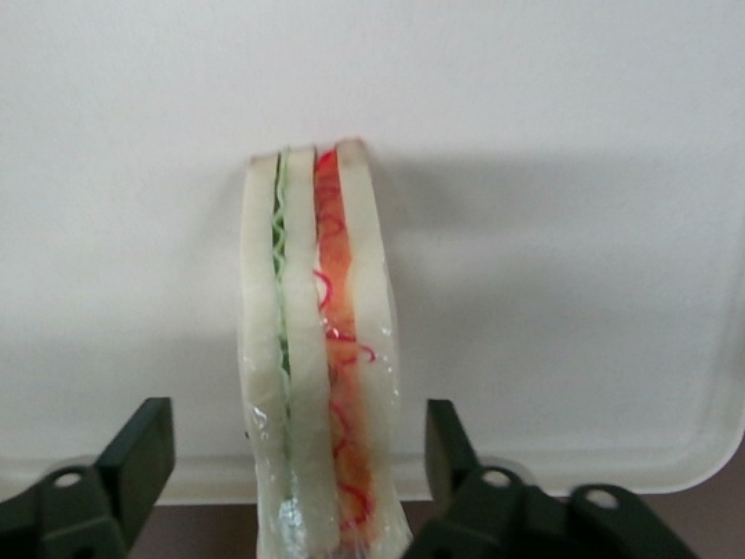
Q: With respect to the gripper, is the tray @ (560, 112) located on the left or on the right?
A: right
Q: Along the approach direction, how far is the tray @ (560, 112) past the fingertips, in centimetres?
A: about 6.4 centimetres
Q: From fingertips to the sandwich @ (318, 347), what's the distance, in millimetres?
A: about 25 millimetres
